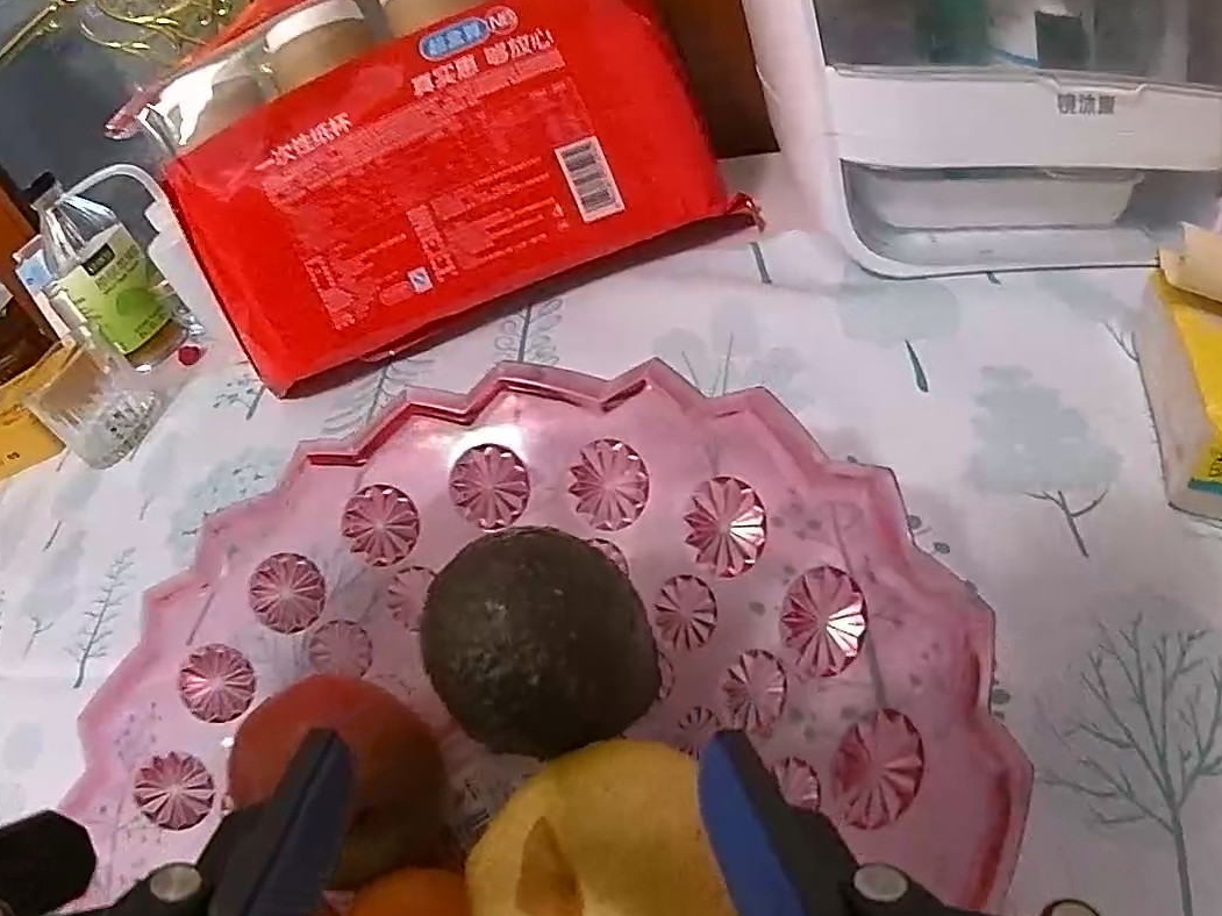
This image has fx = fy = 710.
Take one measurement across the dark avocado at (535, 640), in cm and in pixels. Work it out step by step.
Actual size ≈ 5.7 cm
Edges: (428, 677), (642, 604)
Size in pixels = √((642 − 428)² + (677 − 604)²) = 226 px
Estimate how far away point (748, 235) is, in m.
0.354
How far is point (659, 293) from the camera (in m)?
0.349
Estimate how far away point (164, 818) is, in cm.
21.0
